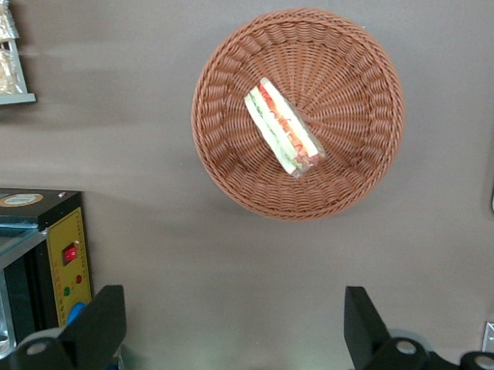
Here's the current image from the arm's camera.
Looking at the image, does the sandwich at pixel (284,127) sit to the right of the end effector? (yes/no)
Yes.
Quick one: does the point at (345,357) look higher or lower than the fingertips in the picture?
Lower.
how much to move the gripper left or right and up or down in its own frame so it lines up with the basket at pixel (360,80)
15.1 cm to the right / 12.0 cm up.
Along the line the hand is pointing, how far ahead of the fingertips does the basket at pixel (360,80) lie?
40.0 cm.
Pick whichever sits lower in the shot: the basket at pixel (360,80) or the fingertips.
The fingertips.
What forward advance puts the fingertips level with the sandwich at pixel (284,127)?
33.1 cm.
